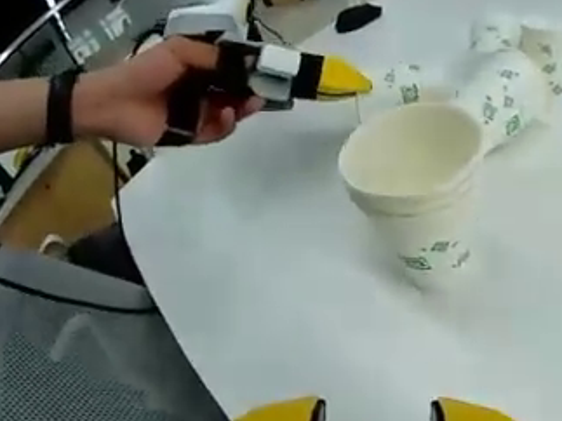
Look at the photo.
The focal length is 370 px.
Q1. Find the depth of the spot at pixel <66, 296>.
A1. It's roughly 287 mm from the lens.

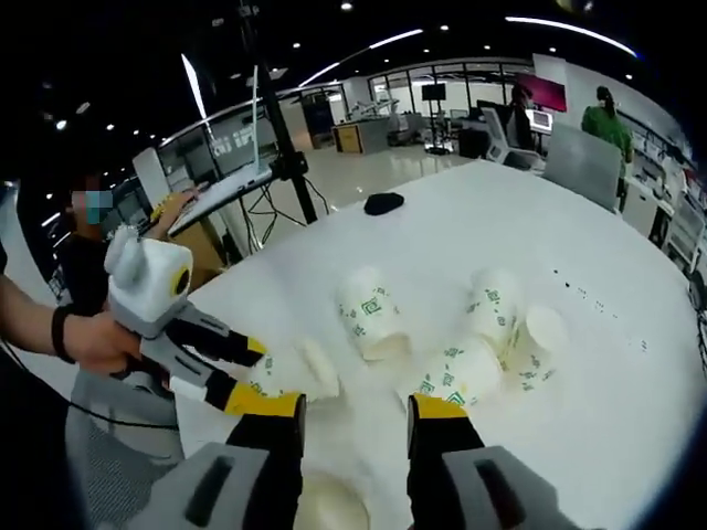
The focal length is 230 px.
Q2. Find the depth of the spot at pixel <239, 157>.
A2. It's roughly 4843 mm from the lens.

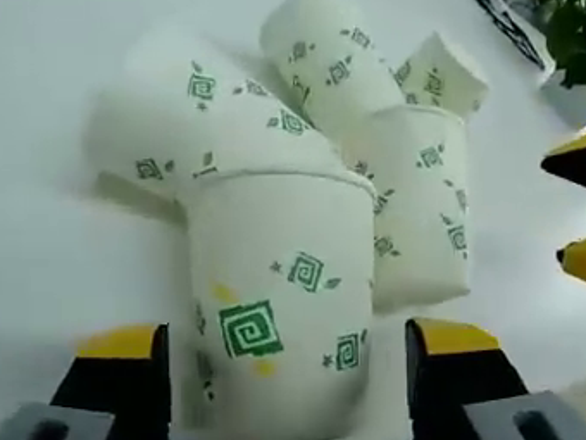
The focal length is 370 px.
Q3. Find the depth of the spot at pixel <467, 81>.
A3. It's roughly 186 mm from the lens.

